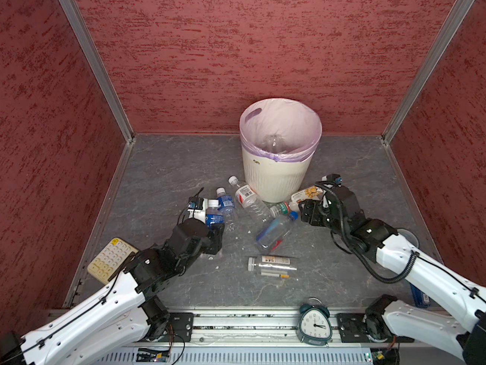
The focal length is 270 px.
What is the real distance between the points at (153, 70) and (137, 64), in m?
0.06
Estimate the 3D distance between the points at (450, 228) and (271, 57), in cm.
83.8
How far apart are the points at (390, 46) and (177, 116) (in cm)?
87.1
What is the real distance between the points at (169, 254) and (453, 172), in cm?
90.2
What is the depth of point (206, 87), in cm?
107.3
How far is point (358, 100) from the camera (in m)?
1.12
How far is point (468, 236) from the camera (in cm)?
82.9
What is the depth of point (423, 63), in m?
0.97
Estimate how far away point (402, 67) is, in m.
1.00
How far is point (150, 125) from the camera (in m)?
1.25
